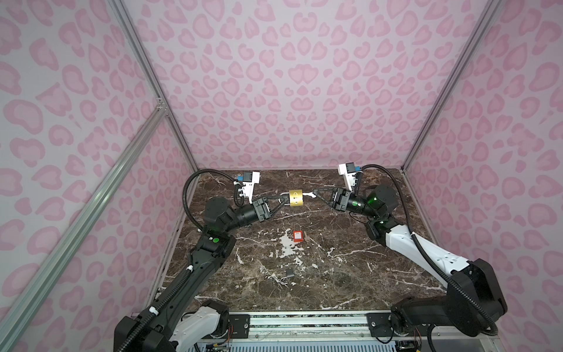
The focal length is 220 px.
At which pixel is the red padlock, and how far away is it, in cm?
(298, 235), 94.9 cm
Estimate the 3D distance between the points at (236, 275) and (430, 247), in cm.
67.4
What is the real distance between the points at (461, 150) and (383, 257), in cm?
53.2
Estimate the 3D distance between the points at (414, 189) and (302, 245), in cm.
71.6
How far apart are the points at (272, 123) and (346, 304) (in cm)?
82.7
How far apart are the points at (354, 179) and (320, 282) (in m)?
0.433
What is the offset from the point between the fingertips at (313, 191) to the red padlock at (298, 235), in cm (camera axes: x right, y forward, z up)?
-3.3, 27.2, -19.9
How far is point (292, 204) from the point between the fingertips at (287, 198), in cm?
2.4
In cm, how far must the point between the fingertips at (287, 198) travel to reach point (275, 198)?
3.8
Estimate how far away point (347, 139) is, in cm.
112.6
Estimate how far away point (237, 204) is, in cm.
59.0
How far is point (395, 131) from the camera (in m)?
1.093
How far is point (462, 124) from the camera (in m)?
0.864
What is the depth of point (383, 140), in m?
1.132
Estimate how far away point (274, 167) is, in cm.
126.1
